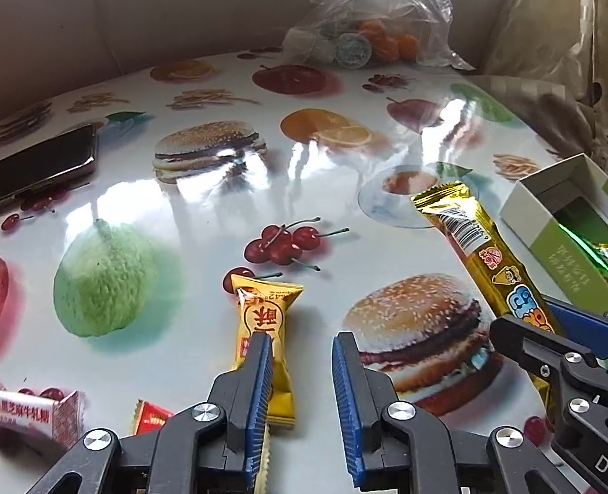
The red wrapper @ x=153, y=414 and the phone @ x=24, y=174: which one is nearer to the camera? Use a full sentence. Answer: Comparing the red wrapper @ x=153, y=414 with the phone @ x=24, y=174, the nearer to the camera is the red wrapper.
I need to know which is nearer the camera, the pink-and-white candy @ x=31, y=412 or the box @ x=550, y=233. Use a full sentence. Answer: Depth-wise, of the pink-and-white candy @ x=31, y=412 and the box @ x=550, y=233, the nearer is the pink-and-white candy.
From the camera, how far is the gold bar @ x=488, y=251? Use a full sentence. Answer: Relative to the camera, the gold bar @ x=488, y=251 sits at a depth of 152 mm.
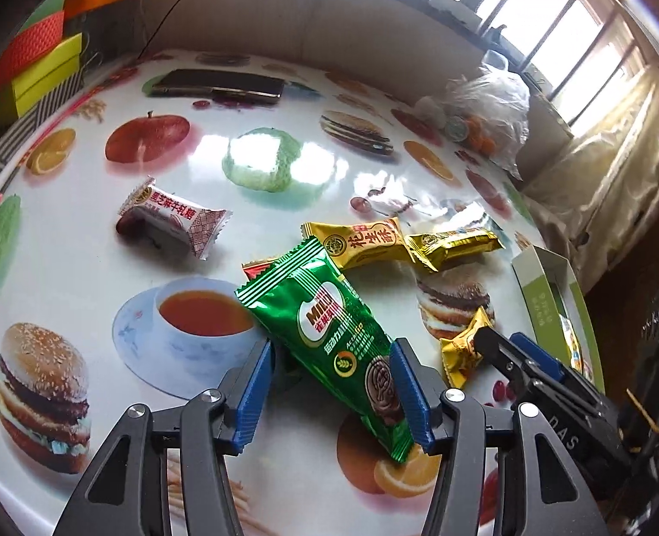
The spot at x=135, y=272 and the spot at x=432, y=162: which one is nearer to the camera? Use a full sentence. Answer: Comparing the spot at x=135, y=272 with the spot at x=432, y=162, the nearer to the camera is the spot at x=135, y=272.
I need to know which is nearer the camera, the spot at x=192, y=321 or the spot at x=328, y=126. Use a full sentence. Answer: Depth-wise, of the spot at x=192, y=321 and the spot at x=328, y=126, the nearer is the spot at x=192, y=321.
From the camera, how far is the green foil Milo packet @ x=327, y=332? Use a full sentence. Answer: Relative to the camera, the green foil Milo packet @ x=327, y=332 sits at a depth of 120 mm.
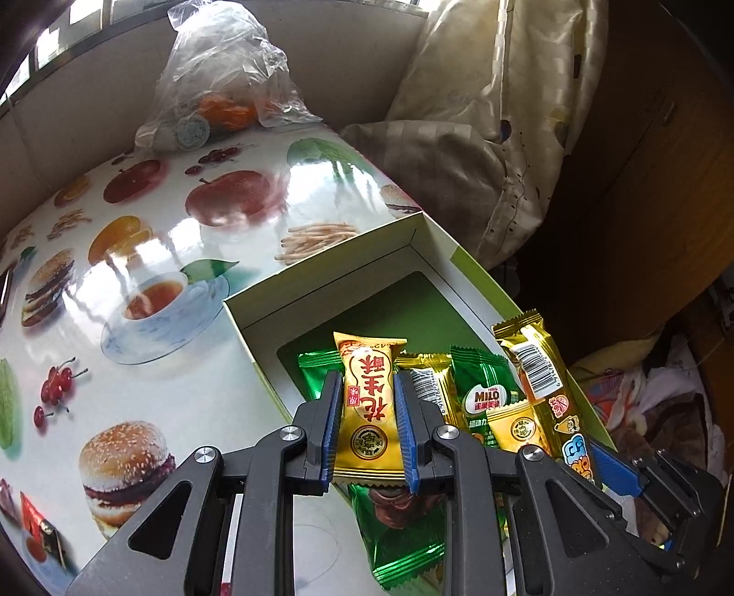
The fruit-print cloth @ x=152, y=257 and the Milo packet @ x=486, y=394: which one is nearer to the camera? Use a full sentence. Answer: Comparing the fruit-print cloth @ x=152, y=257 with the Milo packet @ x=486, y=394, the nearer to the camera is the Milo packet.
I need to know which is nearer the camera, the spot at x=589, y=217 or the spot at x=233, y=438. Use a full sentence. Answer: Depth-wise, of the spot at x=589, y=217 and the spot at x=233, y=438, the nearer is the spot at x=233, y=438.
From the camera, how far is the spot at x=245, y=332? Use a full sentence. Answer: Relative to the camera, the spot at x=245, y=332 sits at a depth of 159 mm.
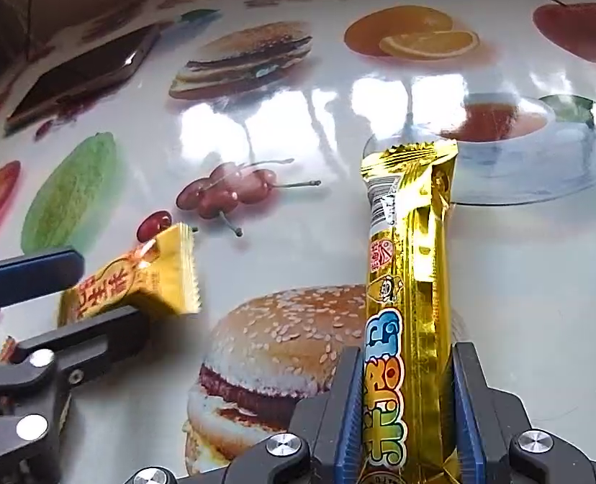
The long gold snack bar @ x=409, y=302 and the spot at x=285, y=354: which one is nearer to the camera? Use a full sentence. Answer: Comparing the long gold snack bar @ x=409, y=302 with the spot at x=285, y=354, the nearer to the camera is the long gold snack bar @ x=409, y=302.
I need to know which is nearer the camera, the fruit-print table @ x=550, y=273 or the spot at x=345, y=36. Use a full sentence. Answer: Depth-wise, of the fruit-print table @ x=550, y=273 and the spot at x=345, y=36, the nearer is the fruit-print table @ x=550, y=273.
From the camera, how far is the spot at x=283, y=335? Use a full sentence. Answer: Relative to the camera, the spot at x=283, y=335 sits at a depth of 144 mm.
